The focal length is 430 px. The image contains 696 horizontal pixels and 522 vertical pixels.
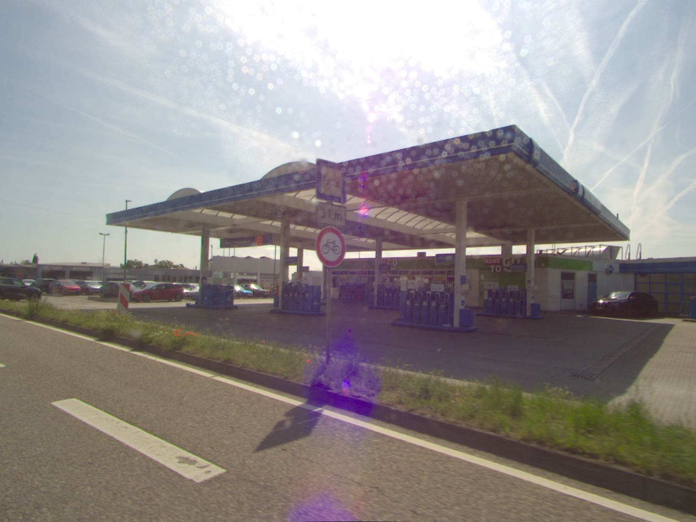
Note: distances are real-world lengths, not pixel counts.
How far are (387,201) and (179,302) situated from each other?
20193 mm

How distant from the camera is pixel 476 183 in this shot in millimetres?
14498

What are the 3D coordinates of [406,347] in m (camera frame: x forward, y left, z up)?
(11.73, -1.62, -2.30)

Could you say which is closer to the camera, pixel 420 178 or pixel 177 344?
pixel 177 344

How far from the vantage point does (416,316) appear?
17704 millimetres

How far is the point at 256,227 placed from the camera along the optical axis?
28.2 metres

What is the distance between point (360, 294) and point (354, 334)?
2477 cm

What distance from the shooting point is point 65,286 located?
4248 centimetres

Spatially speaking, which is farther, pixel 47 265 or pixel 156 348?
pixel 47 265

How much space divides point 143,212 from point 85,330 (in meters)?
15.2

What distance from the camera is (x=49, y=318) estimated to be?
43.5ft

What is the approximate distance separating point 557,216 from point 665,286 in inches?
626

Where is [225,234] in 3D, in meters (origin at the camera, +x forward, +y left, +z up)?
(31.96, 9.12, 1.91)

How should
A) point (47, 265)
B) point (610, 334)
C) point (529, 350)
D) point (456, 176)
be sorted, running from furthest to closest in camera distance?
point (47, 265)
point (610, 334)
point (456, 176)
point (529, 350)

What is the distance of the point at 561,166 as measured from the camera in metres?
14.3

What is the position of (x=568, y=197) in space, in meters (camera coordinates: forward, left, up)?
(15.97, -8.26, 2.27)

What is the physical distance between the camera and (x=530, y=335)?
16.0 metres

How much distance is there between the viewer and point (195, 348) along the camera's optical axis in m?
7.50

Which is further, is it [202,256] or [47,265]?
[47,265]

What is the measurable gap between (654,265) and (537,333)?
20399mm

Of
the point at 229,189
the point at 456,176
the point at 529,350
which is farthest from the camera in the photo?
the point at 229,189

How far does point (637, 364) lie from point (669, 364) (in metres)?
0.80

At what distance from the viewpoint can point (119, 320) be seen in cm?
1064
